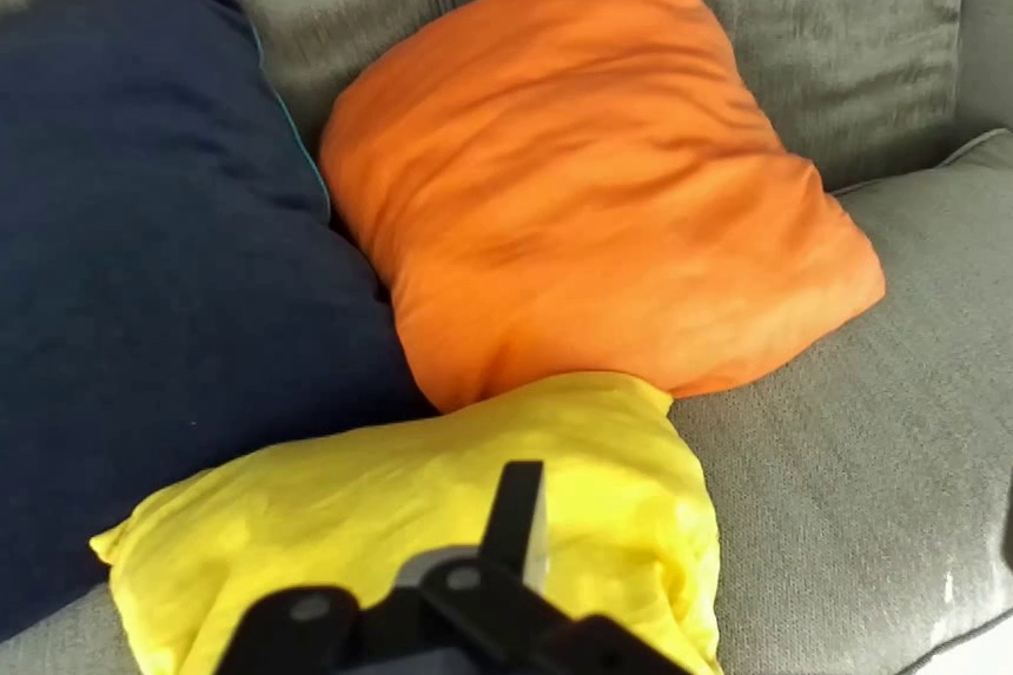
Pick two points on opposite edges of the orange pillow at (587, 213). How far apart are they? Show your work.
Physical size ≈ 37.1 cm
Endpoints: (468, 4), (689, 393)
Size in the image = √((689 - 468)² + (393 - 4)²) = 447 px
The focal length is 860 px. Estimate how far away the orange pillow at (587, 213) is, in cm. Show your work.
Distance from the camera = focal length × physical size / size in the image = 860 × 37.1 / 447 = 71.4 cm
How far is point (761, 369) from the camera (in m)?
0.719
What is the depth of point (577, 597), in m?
0.498
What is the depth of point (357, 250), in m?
0.714
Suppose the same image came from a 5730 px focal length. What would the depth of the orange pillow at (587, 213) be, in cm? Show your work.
Distance from the camera = focal length × physical size / size in the image = 5730 × 37.1 / 447 = 475.6 cm
